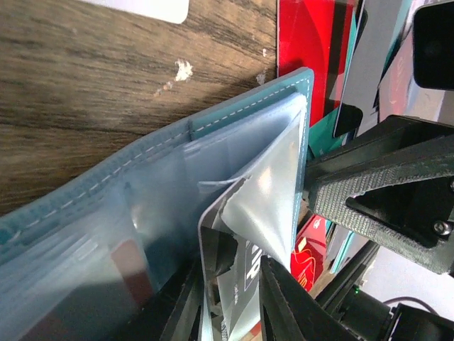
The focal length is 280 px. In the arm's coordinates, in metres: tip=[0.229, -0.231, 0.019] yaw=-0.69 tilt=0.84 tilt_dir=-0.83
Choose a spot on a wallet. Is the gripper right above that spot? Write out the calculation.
Wallet: pixel (212, 143)
Spot straight below the gripper: (226, 270)
Gap right in the picture ~ 0.002 m
Gap up in the picture ~ 0.046 m
Picture right, in the arm's axes = (cos(yaw), sin(yaw)) = (cos(-0.69), sin(-0.69)) = (0.771, -0.637)
Picture up, in the arm's axes = (-sin(yaw), cos(yaw)) = (0.637, 0.771)
Move = gap right * picture right + gap up * picture up = 0.002 * (0.771, -0.637) + 0.046 * (0.637, 0.771) = (0.031, 0.034) m
Target = tip + move = (0.229, -0.231) + (0.031, 0.034) = (0.260, -0.197) m
Length of the move = sqrt(0.031**2 + 0.034**2) = 0.046 m
Lined up (within 0.02 m)? 0.046 >= 0.02, so no
